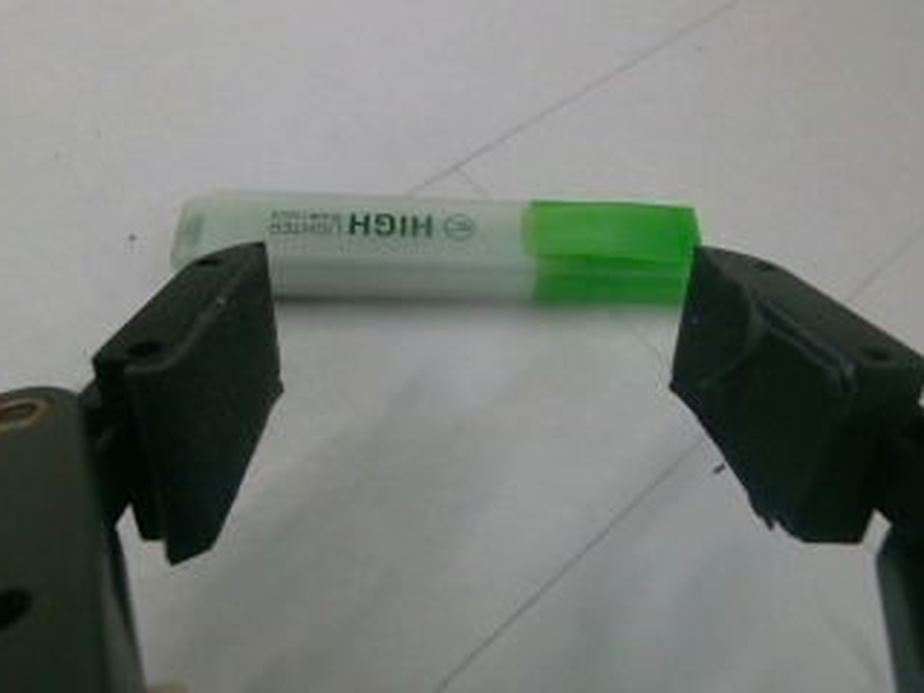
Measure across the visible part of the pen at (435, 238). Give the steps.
Physical span ≈ 2.3 cm
Endpoints: (434, 297), (437, 199)
Span in the image = √((437 − 434)² + (297 − 199)²) = 98 px
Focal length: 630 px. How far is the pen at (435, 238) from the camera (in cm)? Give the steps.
Depth = focal length × physical span / span in the image = 630 × 2.3 / 98 = 14.8 cm
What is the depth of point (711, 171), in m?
0.173
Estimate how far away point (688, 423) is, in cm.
13.7
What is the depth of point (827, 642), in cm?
11.6
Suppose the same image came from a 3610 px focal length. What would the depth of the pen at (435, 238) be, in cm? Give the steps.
Depth = focal length × physical span / span in the image = 3610 × 2.3 / 98 = 84.7 cm
